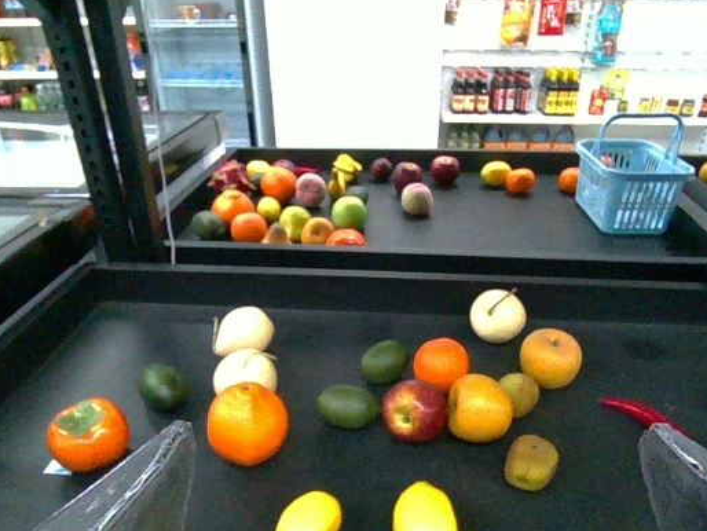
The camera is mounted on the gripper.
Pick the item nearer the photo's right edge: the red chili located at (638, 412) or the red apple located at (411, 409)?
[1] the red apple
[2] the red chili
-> 2
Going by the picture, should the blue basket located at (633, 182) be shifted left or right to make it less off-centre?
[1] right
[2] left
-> 2
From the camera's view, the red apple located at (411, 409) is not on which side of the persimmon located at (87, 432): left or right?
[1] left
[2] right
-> 1
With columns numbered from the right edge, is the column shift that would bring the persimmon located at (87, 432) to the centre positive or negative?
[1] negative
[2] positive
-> 1
